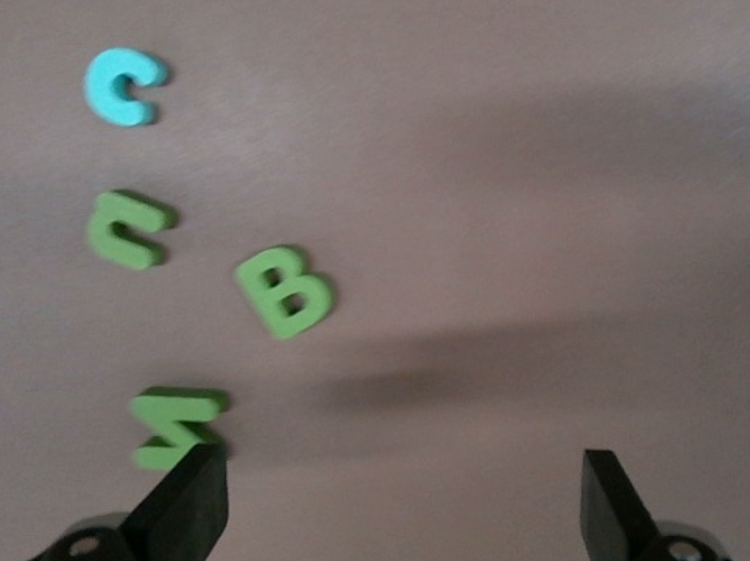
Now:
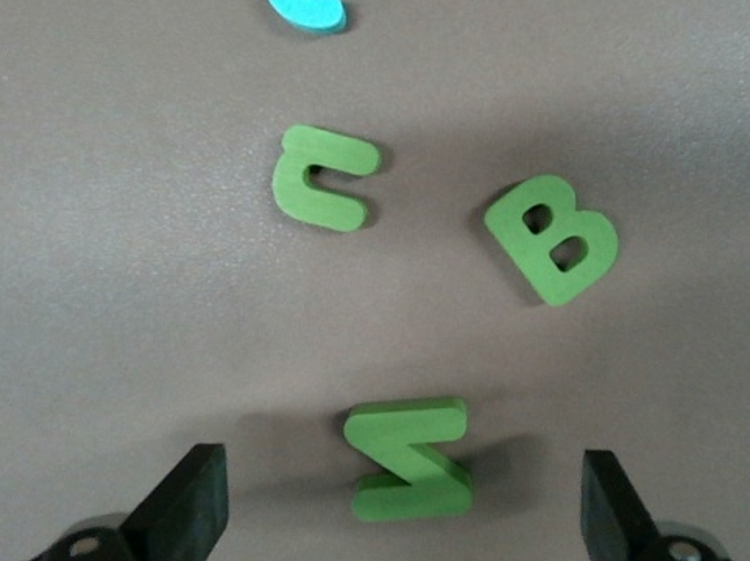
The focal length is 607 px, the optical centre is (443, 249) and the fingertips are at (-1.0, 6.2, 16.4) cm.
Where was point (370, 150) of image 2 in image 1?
[158, 214]
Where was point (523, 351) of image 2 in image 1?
[262, 364]
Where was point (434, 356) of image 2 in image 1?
[200, 360]
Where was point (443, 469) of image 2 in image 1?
[198, 438]
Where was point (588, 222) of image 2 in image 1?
[309, 283]
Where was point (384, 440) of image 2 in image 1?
[157, 415]
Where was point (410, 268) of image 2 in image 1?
[185, 298]
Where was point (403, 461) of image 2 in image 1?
[170, 431]
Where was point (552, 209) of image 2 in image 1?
[284, 271]
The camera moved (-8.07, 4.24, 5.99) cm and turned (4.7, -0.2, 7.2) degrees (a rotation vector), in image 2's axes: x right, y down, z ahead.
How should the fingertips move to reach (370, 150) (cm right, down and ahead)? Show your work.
Match in image 1: (158, 214)
Lens distortion: small
Corrected for the turn = (158, 214) rotated by (-4.7, 0.2, -7.2) degrees = (161, 300)
Shift in x = 161 - 370 = -209 px
Pixels from centre = 161 - 443 = -282 px
Depth = (focal length * move right - pixels from centre * move ahead) / shift = (607 * (-8.07) - (-282) * 5.99) / (-209) = (-4898.49 - (-1689.18)) / (-209) = -3209.31 / (-209) = 15.4 cm
Right of the camera = (x - centre x) * depth / focal length = (370 - 443) * 15.4 / 607 = -1.9 cm
Down from the camera = (y - centre y) * depth / focal length = (150 - 249) * 15.4 / 607 = -2.5 cm
Offset = (right, down, depth) - fingertips = (-1.9, -2.5, 15.4) - (-1.0, 6.2, 16.4) = (-0.9, -8.7, -1.0) cm
Would the fingertips close on that exact spot? no
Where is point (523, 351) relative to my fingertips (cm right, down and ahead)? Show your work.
Match in image 1: (262, 364)
Lens distortion: small
Corrected for the turn = (262, 364) rotated by (-4.7, 0.2, -7.2) degrees = (280, 439)
Shift in x = 280 - 523 = -243 px
Pixels from centre = 280 - 443 = -163 px
Depth = (focal length * move right - pixels from centre * move ahead) / shift = (607 * (-8.07) - (-163) * 5.99) / (-243) = (-4898.49 - (-976.37)) / (-243) = -3922.12 / (-243) = 16.1 cm
Right of the camera = (x - centre x) * depth / focal length = (523 - 443) * 16.1 / 607 = 2.1 cm
Down from the camera = (y - centre y) * depth / focal length = (351 - 249) * 16.1 / 607 = 2.7 cm
Offset = (right, down, depth) - fingertips = (2.1, 2.7, 16.1) - (-1.0, 6.2, 16.4) = (3.1, -3.5, -0.3) cm
Would the fingertips close on that exact spot? no
